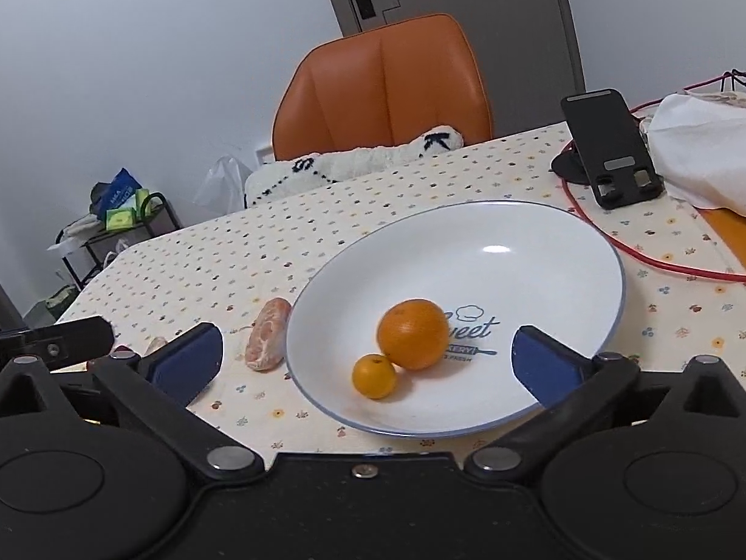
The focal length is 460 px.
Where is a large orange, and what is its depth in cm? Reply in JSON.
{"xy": [413, 333], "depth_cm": 23.5}
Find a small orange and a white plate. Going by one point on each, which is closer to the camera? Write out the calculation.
Small orange: at (373, 374), depth: about 23.6 cm
White plate: at (565, 244), depth: about 27.5 cm
Compare the depths: 23.6 < 27.5
Closer to the camera: small orange
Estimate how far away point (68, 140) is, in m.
1.83
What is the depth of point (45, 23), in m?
1.57
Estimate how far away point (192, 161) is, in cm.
186.5
